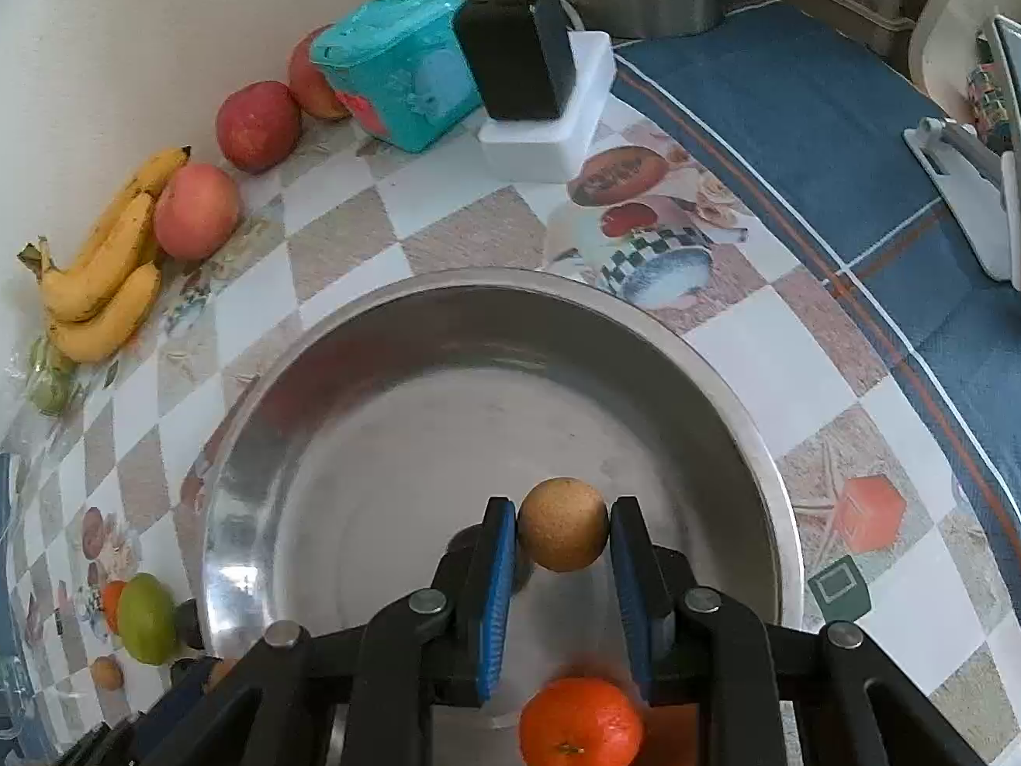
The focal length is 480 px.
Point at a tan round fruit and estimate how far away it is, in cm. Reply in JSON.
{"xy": [564, 525], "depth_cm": 11.7}
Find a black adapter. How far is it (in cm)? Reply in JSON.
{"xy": [513, 55], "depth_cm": 16.7}
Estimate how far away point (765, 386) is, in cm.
17.1
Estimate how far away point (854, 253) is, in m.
0.183
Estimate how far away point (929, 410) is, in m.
0.152
